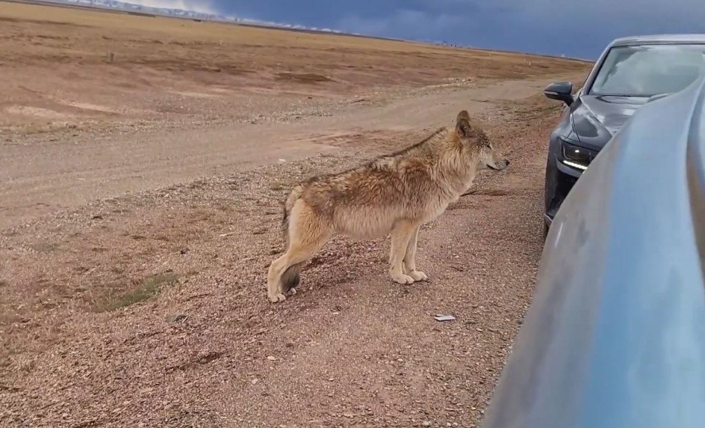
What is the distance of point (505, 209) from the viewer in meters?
8.16

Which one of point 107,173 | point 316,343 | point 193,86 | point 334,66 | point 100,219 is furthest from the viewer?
point 334,66

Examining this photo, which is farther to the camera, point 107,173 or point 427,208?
point 107,173

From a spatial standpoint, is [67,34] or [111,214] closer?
[111,214]

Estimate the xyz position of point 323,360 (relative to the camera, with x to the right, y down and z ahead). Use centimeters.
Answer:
(-20, 100, 432)

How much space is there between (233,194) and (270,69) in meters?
27.0

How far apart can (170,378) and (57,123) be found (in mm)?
14624

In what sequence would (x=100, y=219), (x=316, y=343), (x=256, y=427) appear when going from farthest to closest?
(x=100, y=219) > (x=316, y=343) > (x=256, y=427)

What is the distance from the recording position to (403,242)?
18.7 ft

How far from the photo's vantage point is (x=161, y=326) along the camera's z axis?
529 centimetres

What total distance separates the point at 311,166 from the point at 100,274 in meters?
6.23

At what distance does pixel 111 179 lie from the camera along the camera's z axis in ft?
35.9

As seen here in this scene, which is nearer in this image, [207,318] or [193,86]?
[207,318]

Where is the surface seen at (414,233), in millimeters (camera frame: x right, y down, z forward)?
(571, 182, 5832)

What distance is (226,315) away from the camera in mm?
5355

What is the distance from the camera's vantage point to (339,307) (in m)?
5.23

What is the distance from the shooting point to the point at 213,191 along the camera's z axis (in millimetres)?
10250

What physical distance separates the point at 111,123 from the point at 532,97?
19.0m

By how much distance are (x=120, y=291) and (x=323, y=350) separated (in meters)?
2.79

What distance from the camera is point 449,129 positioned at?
6.46 m

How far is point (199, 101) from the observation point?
23.5m

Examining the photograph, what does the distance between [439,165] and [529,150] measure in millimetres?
7895

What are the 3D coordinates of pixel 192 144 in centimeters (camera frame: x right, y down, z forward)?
(-373, -161, 1469)
